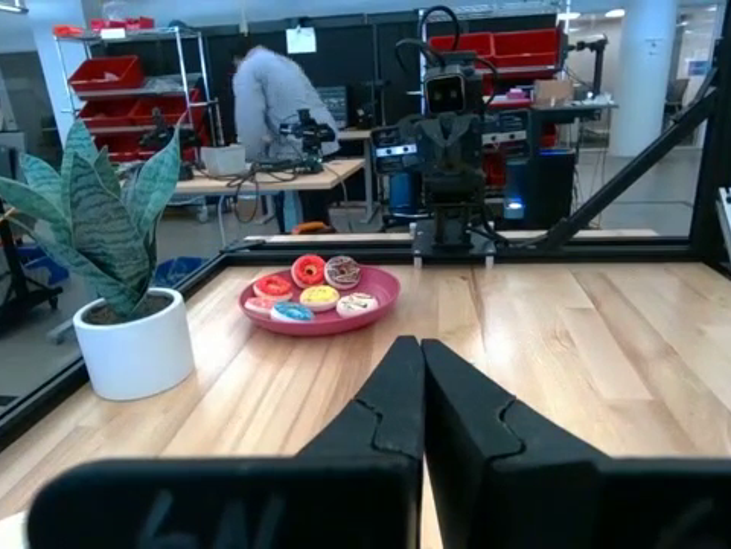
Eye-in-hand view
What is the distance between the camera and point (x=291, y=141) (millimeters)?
2236
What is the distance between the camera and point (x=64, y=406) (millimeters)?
447
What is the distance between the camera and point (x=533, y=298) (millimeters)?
610
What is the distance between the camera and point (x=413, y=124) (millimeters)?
585
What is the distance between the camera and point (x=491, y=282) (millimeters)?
668
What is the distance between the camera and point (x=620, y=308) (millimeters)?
568
